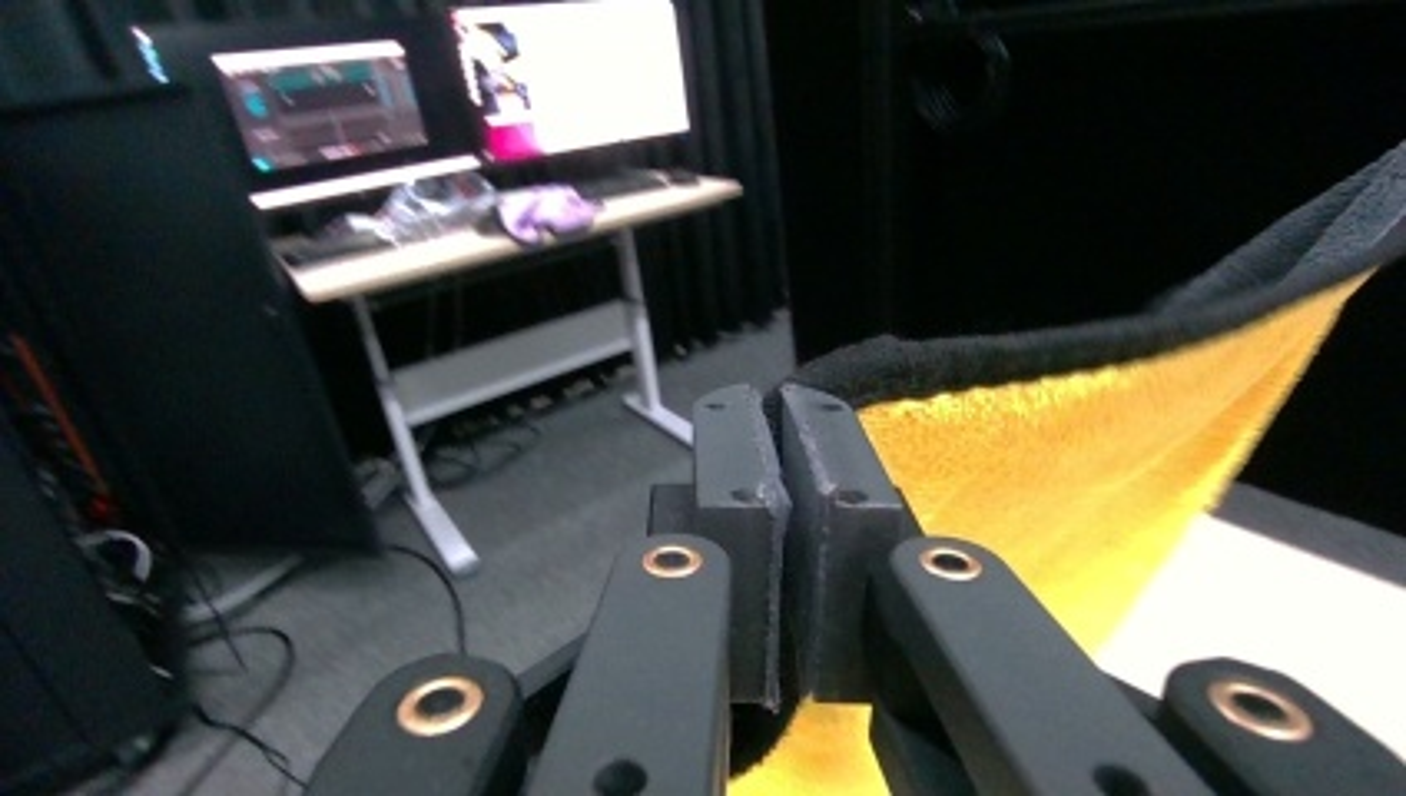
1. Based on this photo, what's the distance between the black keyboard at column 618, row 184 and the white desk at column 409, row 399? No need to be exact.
0.89 m
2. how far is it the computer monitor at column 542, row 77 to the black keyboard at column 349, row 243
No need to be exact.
0.70 m
